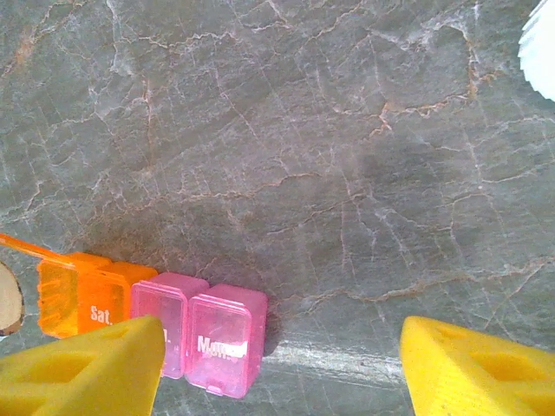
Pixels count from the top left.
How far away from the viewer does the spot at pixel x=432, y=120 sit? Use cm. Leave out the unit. 12.3
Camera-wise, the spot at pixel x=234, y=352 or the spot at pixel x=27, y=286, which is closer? spot at pixel x=234, y=352
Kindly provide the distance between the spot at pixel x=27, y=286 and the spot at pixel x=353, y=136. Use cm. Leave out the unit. 20.6
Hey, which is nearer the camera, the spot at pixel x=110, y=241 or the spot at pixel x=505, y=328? spot at pixel x=505, y=328
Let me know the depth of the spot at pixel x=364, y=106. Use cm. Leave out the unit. 13.0
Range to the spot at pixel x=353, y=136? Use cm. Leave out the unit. 13.2
